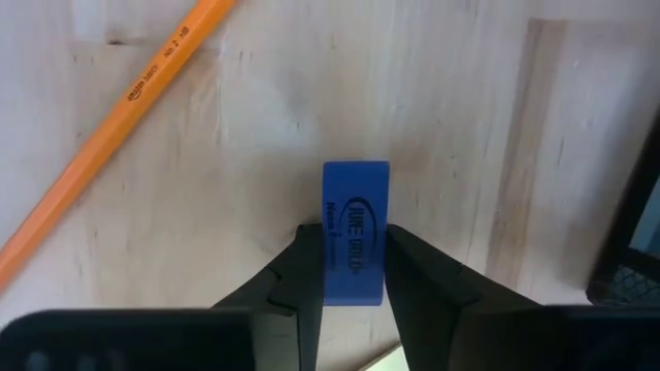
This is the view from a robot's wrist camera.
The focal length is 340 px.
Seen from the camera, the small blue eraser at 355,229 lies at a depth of 9.2 cm.
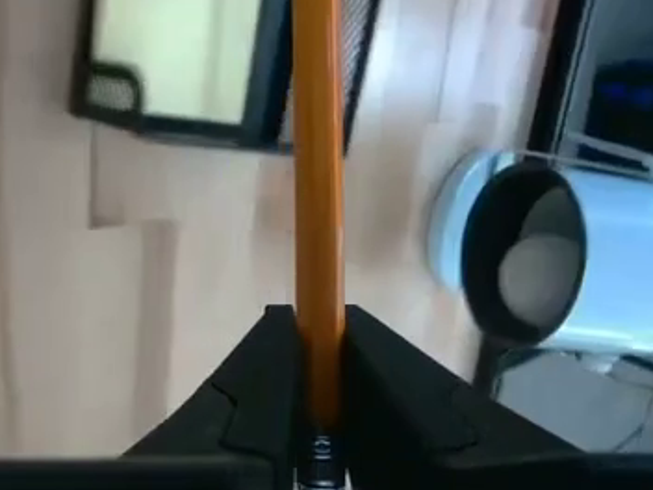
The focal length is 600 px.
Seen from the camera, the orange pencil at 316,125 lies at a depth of 9.3 cm.
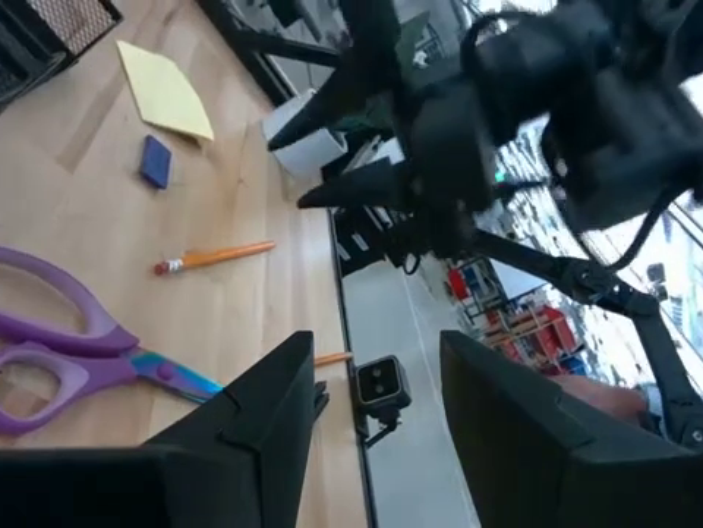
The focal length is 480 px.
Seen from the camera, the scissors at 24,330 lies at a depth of 20.2 cm.
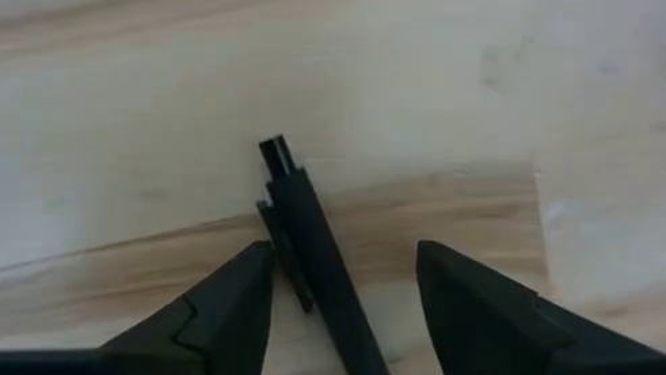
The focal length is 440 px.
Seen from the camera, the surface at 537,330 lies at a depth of 6.5 cm.
